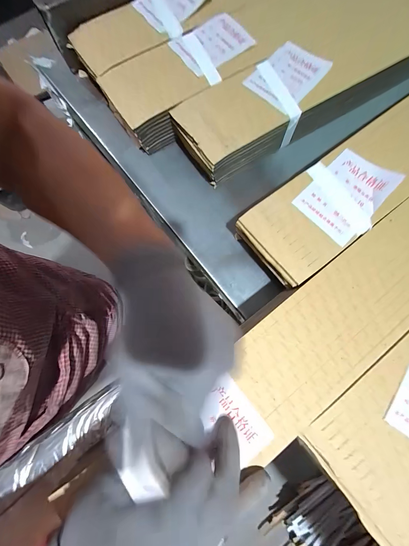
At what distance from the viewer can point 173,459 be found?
149 mm

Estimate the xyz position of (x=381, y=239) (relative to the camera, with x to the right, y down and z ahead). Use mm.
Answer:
(200, -37, 254)

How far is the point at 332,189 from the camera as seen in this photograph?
0.27 m

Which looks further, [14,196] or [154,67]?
[14,196]

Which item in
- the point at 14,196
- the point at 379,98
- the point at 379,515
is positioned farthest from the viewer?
the point at 14,196

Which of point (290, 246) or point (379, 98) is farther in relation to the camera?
point (379, 98)

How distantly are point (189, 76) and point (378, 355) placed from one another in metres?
0.41

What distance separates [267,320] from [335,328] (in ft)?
0.24

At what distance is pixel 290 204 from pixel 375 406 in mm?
223

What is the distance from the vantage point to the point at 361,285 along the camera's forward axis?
0.24 metres

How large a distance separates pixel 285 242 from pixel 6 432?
0.33 m

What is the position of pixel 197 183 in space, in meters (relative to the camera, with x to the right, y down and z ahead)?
(-0.011, -0.135, 0.337)

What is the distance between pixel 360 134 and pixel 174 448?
397mm

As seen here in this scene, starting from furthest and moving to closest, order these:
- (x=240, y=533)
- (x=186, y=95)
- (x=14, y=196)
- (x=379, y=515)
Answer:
(x=14, y=196) → (x=240, y=533) → (x=186, y=95) → (x=379, y=515)

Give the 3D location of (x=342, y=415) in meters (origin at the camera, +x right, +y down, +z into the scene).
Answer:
(0.131, 0.135, 0.213)

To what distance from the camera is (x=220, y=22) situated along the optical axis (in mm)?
346

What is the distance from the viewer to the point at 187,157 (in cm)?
34.3

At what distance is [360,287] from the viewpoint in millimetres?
242

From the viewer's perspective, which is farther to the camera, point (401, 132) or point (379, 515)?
point (401, 132)

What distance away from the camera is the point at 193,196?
0.33m

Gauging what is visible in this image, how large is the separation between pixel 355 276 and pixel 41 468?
1.325 feet

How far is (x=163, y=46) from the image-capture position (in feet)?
1.07

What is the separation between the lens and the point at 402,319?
234mm
